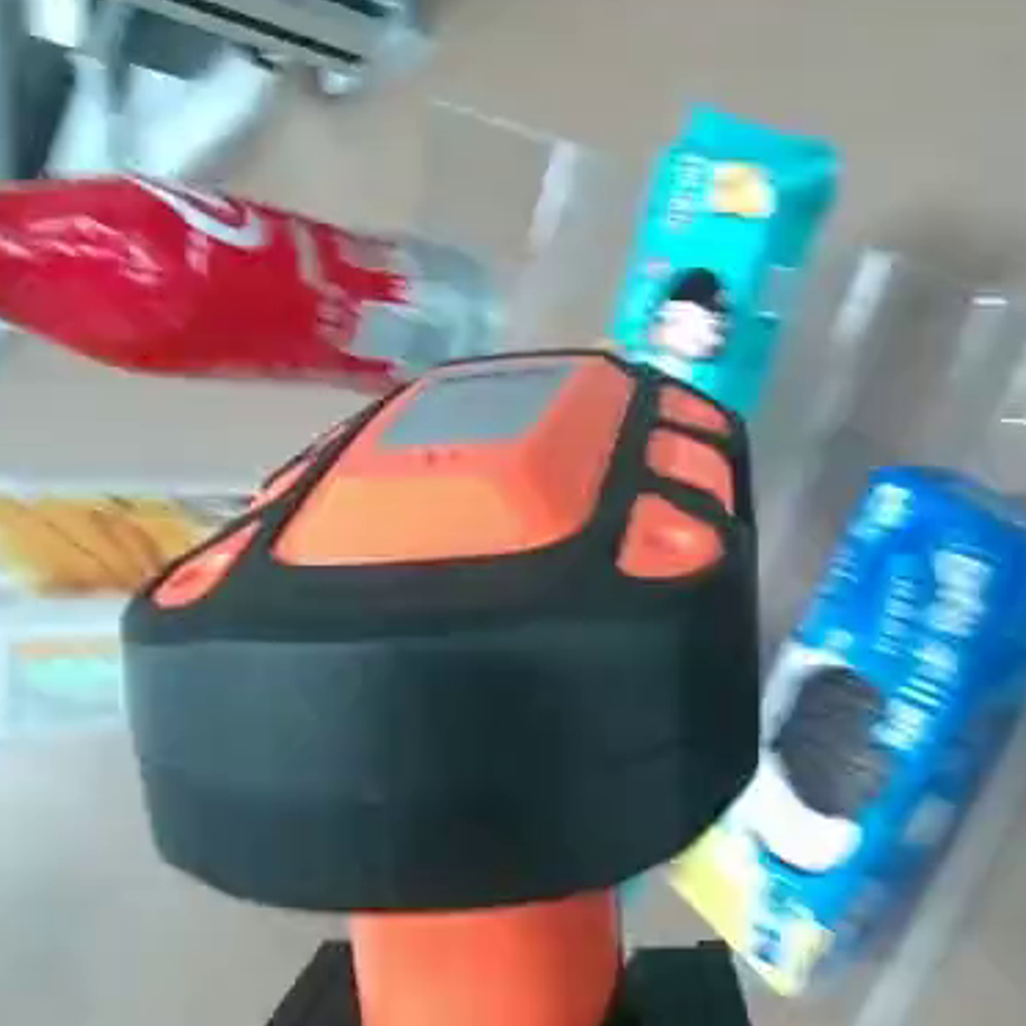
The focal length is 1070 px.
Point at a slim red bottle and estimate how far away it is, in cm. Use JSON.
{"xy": [117, 266], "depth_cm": 27.1}
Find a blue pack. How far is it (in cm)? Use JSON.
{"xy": [914, 704], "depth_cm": 33.0}
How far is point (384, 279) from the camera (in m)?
0.32
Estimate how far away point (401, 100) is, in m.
0.61
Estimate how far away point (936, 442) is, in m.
0.41
